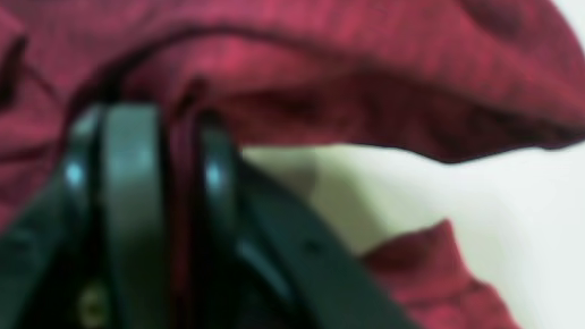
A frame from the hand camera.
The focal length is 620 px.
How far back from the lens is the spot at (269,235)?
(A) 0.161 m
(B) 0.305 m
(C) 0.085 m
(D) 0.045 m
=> (C)
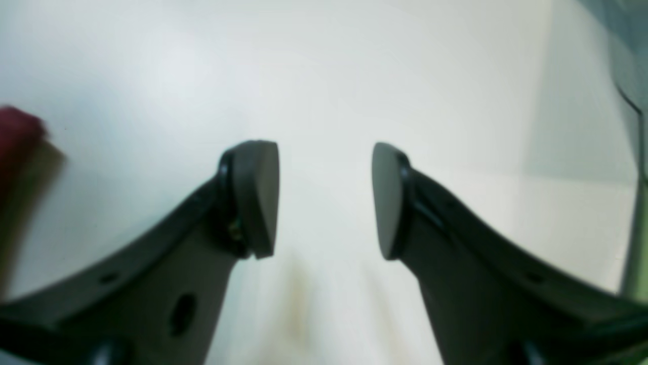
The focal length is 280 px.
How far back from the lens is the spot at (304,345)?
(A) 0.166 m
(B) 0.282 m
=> (A)
